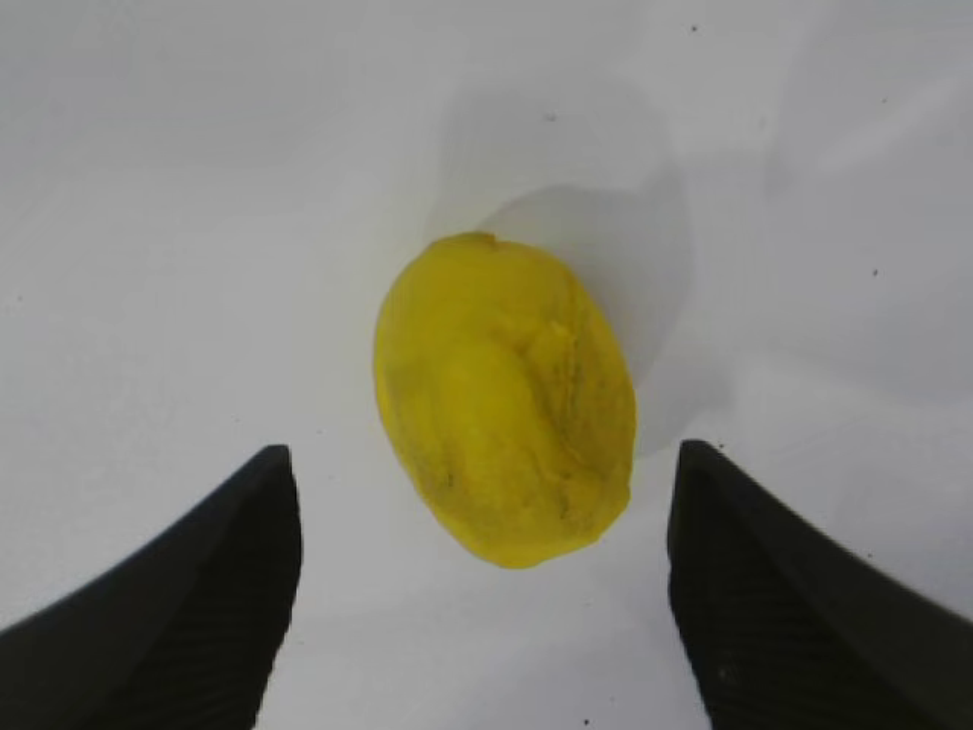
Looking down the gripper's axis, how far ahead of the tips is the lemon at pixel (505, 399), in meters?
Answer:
0.027 meters ahead.
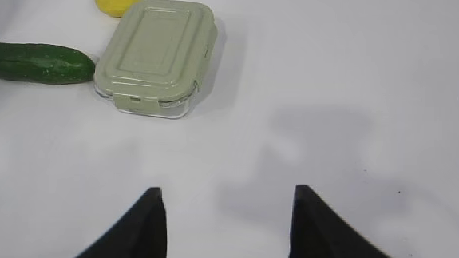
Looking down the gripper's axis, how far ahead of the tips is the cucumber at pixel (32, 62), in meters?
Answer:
0.333 meters ahead.
